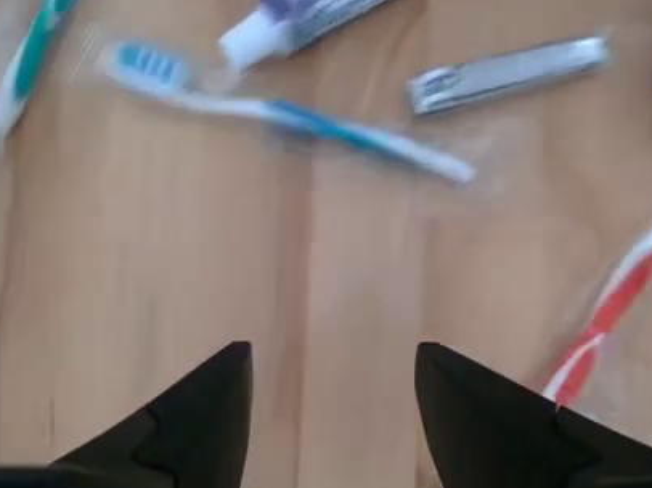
The blue toothbrush at pixel (286, 116) is on the left or the right of the end effector?
=> left
How far does the TCP still need to travel forward to reach the level of the red-and-white toothbrush at pixel (607, 313)? No need to be exact.
=> 82 millimeters
how about the blue toothbrush at pixel (286, 116), up or down from the gripper axis in the gripper cam?
=> up
